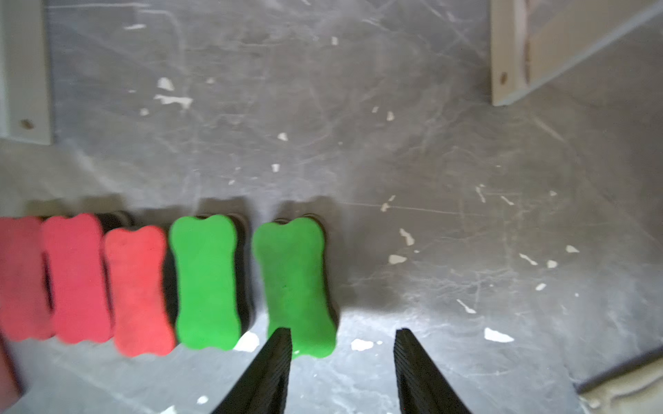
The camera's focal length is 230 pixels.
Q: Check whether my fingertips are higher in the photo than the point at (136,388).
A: yes
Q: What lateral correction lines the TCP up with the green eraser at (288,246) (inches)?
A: 1.1 left
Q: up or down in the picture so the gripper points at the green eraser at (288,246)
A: up
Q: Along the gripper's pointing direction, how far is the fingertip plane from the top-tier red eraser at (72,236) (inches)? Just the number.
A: 2.0
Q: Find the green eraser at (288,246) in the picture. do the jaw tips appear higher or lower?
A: lower
